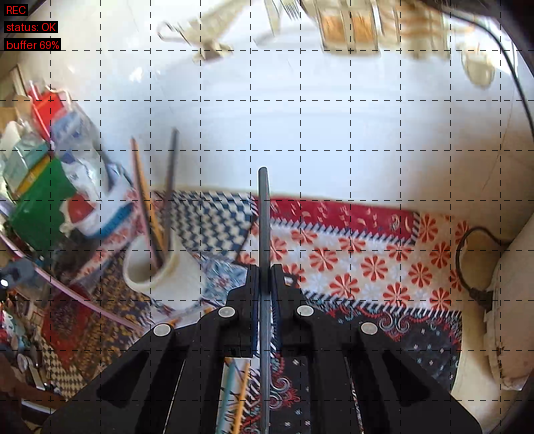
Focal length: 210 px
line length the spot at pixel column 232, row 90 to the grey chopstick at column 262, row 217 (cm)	19.6
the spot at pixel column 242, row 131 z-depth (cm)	27.8
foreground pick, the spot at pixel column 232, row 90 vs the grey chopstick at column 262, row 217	grey chopstick at column 262, row 217
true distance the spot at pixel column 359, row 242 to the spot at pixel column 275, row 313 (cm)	26.3
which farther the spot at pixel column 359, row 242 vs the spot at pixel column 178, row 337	spot at pixel column 359, row 242
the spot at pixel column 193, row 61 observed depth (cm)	20.4
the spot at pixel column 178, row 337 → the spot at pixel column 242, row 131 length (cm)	27.4
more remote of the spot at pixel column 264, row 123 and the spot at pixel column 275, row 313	spot at pixel column 264, row 123
